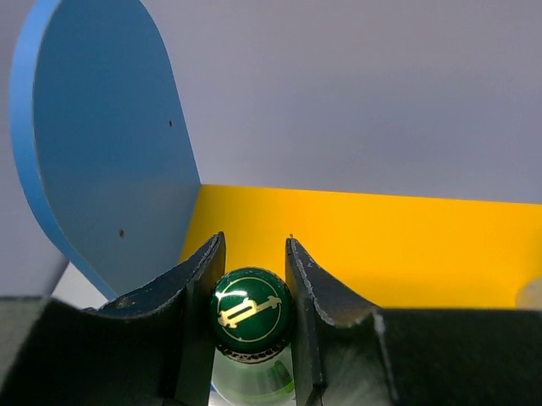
**How far away from the viewer does the spot at 509,247 sit?
Options: 345.0cm | 37.3cm | 78.3cm | 164.4cm**
37.3cm

**Which one is deeper in the image, the spot at 386,250 or the spot at 382,145?
Options: the spot at 386,250 | the spot at 382,145**
the spot at 382,145

**Report the depth value at the spot at 252,123.
Options: 104.9cm | 57.3cm | 191.9cm**
57.3cm

**What's the camera depth reading for the spot at 500,155?
Options: 55.9cm | 36.0cm | 134.9cm | 86.9cm**
55.9cm

**What's the camera's distance to the spot at 401,268?
Options: 292.5cm | 145.6cm | 36.1cm | 72.5cm**
36.1cm

**Compute the norm of the vector from the spot at 252,123 to the spot at 382,145.
Options: 22.8cm | 11.7cm**
22.8cm

**how about the spot at 76,112, is it farther than 13cm from the camera
Options: No | Yes**
Yes

